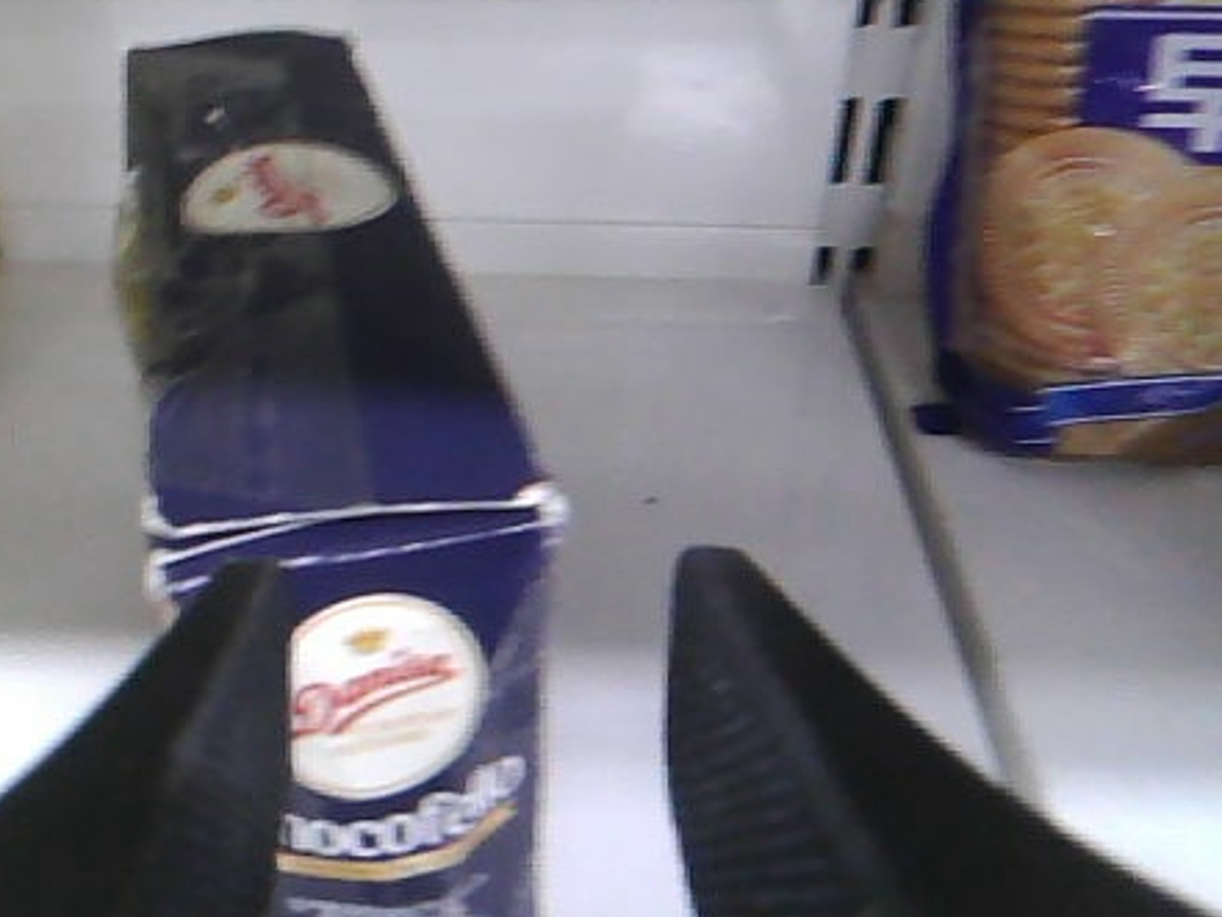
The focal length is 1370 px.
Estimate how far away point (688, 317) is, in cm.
41.1
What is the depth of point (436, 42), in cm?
39.9
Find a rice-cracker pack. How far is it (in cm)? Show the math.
Pixel: (336, 439)
Opposite edges: (153, 552), (561, 510)
Size in the image = sqrt((561 - 153)^2 + (552 - 510)^2) = 410 px
True size ≈ 4.1 cm
Distance from the camera = focal length * true size / size in the image = 1370 * 4.1 / 410 = 13.7 cm
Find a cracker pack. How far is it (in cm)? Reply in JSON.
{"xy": [1148, 217], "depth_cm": 30.7}
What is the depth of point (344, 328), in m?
0.165
